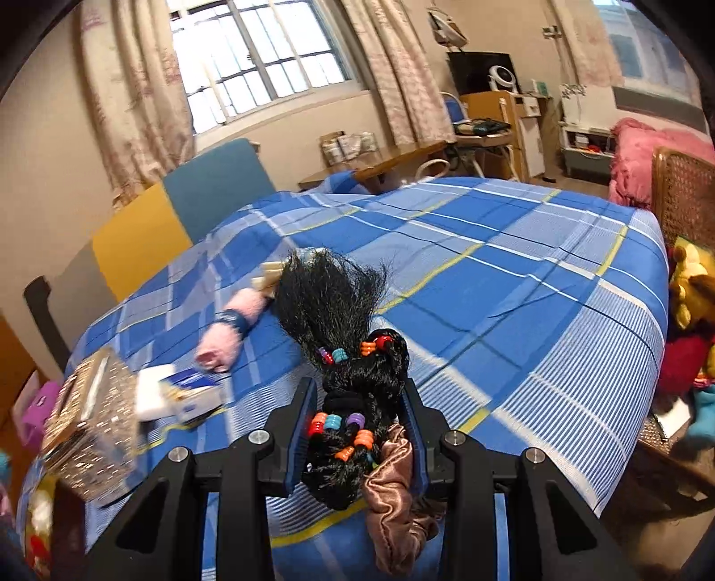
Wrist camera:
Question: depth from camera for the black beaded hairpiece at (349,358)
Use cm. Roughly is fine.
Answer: 12cm

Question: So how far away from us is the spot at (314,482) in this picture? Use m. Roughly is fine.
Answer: 0.08m

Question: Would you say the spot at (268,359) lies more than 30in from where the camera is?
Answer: nope

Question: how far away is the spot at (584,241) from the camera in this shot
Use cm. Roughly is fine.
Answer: 24cm

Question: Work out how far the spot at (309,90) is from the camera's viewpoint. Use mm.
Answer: 1155mm

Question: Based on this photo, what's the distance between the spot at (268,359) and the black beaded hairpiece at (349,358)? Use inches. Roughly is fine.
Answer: 7in

